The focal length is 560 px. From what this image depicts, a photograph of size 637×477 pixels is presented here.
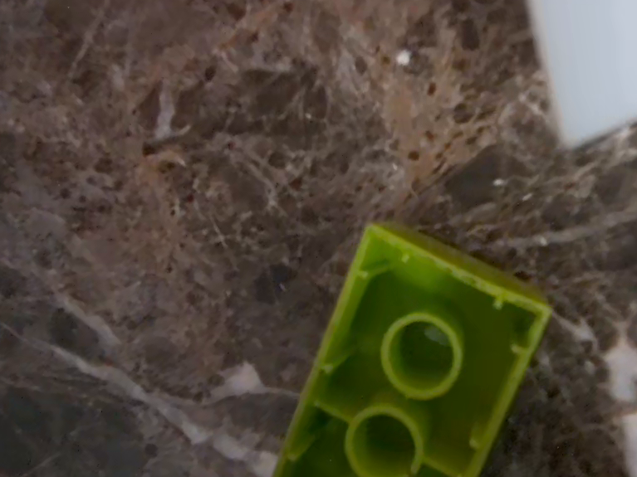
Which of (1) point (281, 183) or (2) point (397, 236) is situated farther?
(1) point (281, 183)

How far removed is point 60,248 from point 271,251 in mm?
51

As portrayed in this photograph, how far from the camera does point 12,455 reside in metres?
0.147

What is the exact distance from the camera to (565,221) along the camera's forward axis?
0.328ft

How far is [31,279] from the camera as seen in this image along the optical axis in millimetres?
143

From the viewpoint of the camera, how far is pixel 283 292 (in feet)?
0.398

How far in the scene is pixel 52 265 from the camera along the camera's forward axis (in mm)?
141

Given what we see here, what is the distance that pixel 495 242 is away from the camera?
0.105m

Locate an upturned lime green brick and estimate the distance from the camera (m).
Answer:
(394, 442), 0.098 m

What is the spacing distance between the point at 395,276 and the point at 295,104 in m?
0.043

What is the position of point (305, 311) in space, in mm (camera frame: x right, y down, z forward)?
(-2, 14, 120)

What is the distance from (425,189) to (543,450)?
0.176 ft

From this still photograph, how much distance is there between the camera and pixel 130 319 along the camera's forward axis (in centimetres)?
13.4

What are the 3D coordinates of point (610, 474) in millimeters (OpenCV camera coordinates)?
(56, 43, 99)

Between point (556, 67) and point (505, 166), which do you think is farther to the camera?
point (505, 166)

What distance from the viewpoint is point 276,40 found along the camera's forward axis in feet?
0.392

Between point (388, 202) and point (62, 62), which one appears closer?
point (388, 202)

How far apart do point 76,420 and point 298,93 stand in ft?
0.285
